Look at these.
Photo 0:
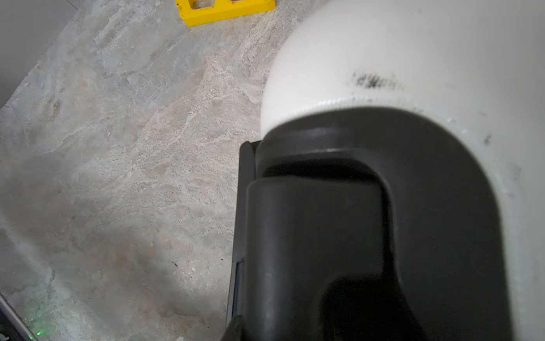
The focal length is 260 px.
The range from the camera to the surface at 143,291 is 14 inches.
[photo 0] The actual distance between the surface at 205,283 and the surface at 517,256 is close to 13 inches.
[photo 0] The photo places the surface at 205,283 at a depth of 13 inches.
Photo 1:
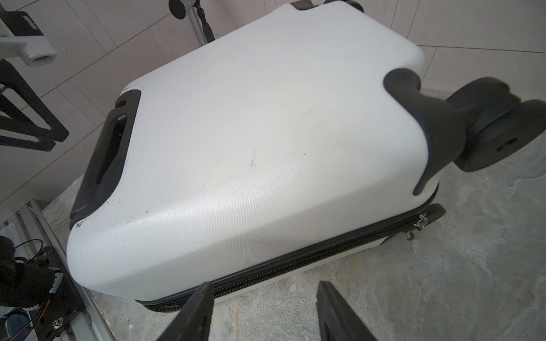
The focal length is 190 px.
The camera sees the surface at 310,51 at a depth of 8 inches.
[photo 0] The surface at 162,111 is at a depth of 15 inches.
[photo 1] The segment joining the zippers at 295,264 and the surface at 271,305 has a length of 5 inches.
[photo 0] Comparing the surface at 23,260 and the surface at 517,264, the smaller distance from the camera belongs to the surface at 517,264.
